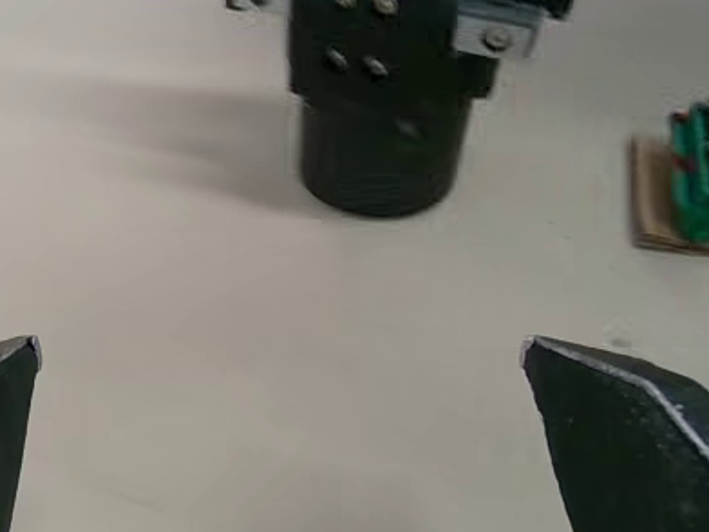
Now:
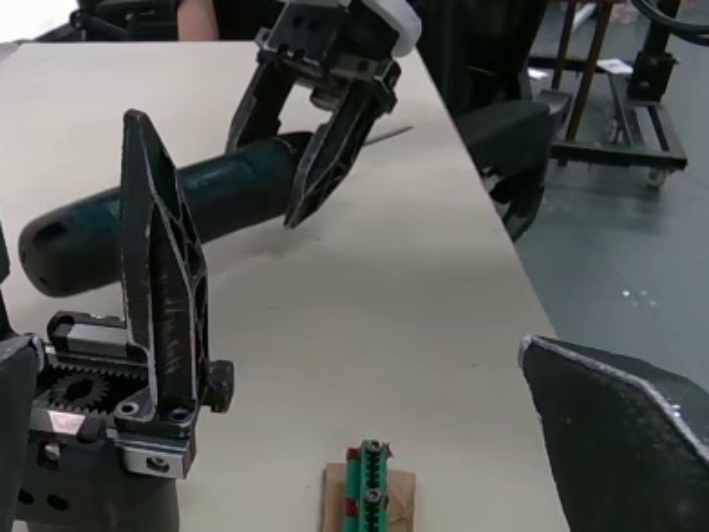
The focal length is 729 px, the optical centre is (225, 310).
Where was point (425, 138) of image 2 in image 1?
out of view
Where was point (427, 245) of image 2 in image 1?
out of view
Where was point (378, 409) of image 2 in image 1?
[690, 88]
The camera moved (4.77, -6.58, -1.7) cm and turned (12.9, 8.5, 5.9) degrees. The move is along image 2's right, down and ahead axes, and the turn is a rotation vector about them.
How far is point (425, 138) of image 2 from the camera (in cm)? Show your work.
Same point in image 1: out of view, so can't triangulate
Estimated depth ≈ 50.1 cm
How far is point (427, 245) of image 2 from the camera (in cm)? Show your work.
Same point in image 1: out of view, so can't triangulate
Estimated depth ≈ 37.7 cm
